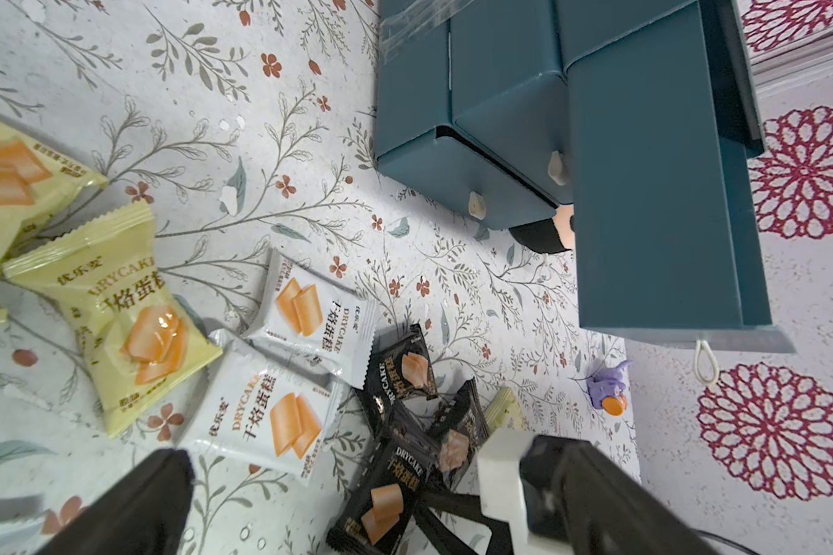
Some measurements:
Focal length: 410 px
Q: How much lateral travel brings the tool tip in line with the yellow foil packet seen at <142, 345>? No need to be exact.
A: 97 mm to the left
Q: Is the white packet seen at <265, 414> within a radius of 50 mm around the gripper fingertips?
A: No
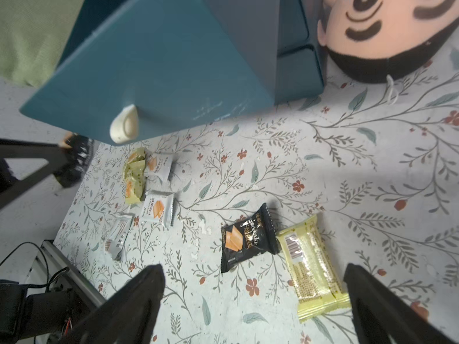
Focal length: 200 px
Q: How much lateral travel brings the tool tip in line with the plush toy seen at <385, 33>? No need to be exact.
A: 117 mm to the right
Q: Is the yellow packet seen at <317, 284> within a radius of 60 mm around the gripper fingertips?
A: No
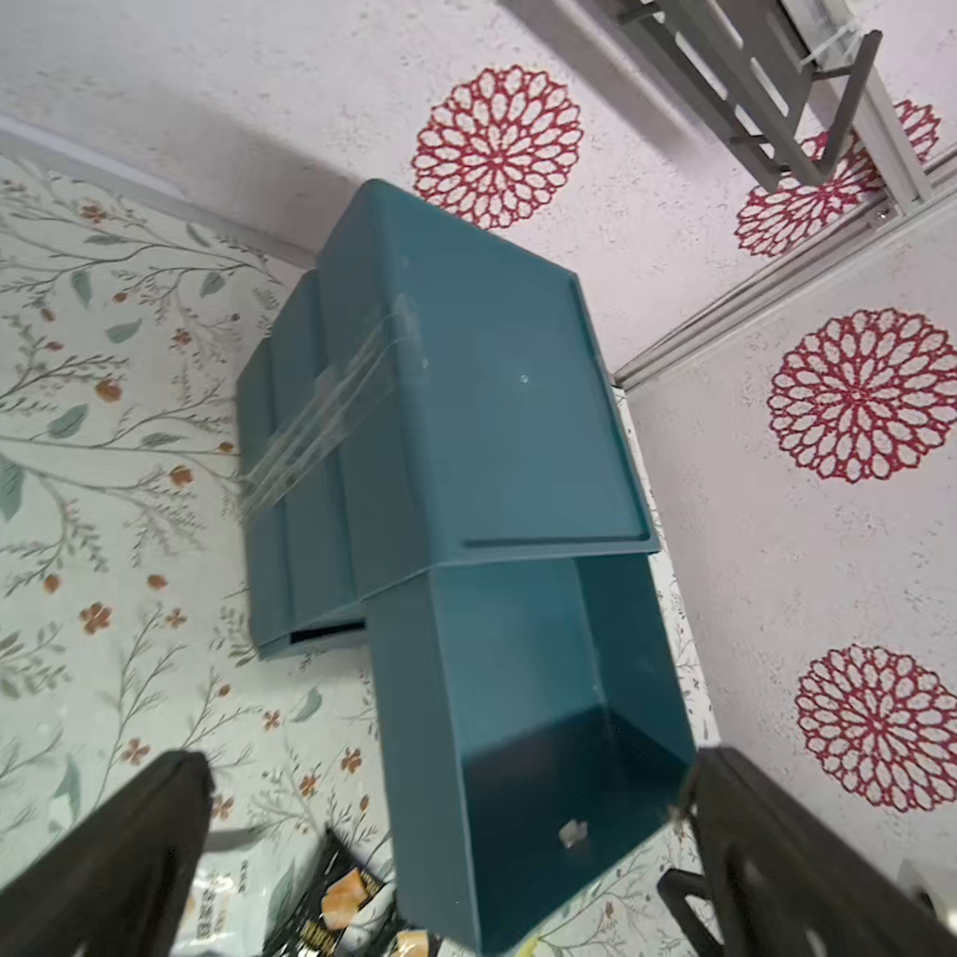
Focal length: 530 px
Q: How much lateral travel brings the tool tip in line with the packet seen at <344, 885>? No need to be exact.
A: 79 mm to the left
